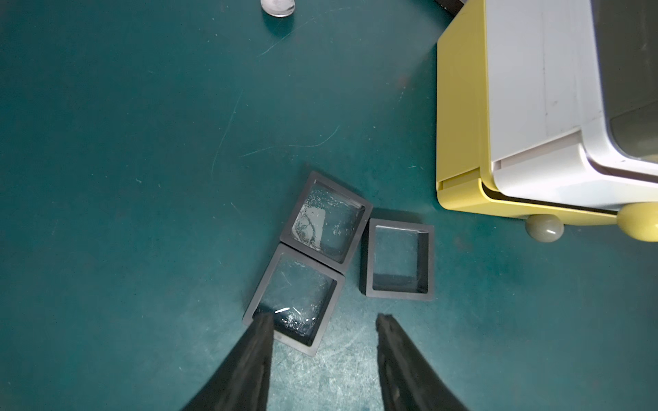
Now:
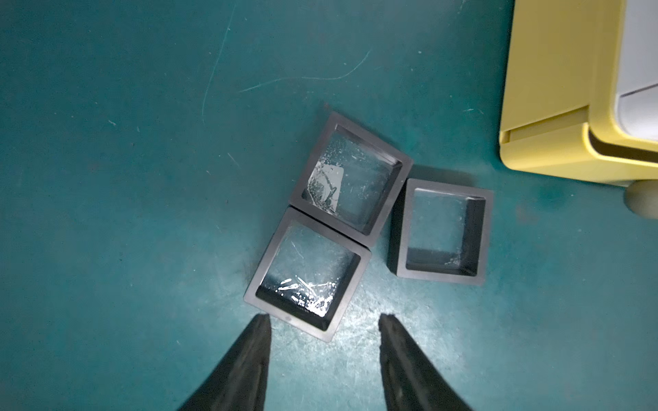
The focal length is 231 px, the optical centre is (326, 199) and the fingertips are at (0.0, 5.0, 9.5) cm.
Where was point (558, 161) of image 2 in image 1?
[473, 203]
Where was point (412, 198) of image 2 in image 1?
[374, 233]
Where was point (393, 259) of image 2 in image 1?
[363, 283]
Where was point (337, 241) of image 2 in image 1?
[318, 269]
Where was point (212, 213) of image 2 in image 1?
[216, 251]
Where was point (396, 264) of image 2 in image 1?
[365, 286]
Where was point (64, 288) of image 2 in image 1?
[80, 322]
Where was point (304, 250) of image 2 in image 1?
[291, 279]
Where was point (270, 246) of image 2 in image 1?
[264, 277]
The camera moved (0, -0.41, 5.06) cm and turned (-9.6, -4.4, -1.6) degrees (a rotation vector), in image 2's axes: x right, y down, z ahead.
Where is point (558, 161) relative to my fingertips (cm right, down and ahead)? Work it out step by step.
Match in image 1: (473, 203)
Lens distortion: small
Corrected for the turn = (473, 203) rotated by (9.6, 4.4, 1.6) degrees = (501, 168)
Disparity in x = 501 − 558 = -57 px
Pixels from centre = 501 − 326 = 175 px
Depth = (focal length × move right − pixels from centre × move ahead) / disparity = (231 × 0 − 175 × 5.06) / (-57) = (0 − 885.5) / (-57) = -885.5 / (-57) = 15.5 cm
Right of the camera ≈ 15.7 cm
Down from the camera ≈ -2.4 cm
From the fingertips = (right, down, depth) − fingertips = (15.7, -2.4, 15.5) − (0.0, 5.0, 9.5) = (15.7, -7.4, 6.0) cm
Between the fingers? no
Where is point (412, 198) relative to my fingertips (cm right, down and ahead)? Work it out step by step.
Match in image 1: (374, 233)
Lens distortion: small
Corrected for the turn = (374, 233) rotated by (9.6, 4.4, 1.6) degrees = (392, 196)
Disparity in x = 392 − 412 = -20 px
Pixels from centre = 392 − 326 = 66 px
Depth = (focal length × move right − pixels from centre × move ahead) / disparity = (231 × 0 − 66 × 5.06) / (-20) = (0 − 333.96) / (-20) = -333.96 / (-20) = 16.7 cm
Right of the camera = (x − centre x) × depth / focal length = (412 − 326) × 16.7 / 231 = 6.2 cm
Down from the camera = (y − centre y) × depth / focal length = (198 − 199) × 16.7 / 231 = -0.1 cm
From the fingertips = (right, down, depth) − fingertips = (6.2, -0.1, 16.7) − (0.0, 5.0, 9.5) = (6.2, -5.1, 7.2) cm
Between the fingers? no
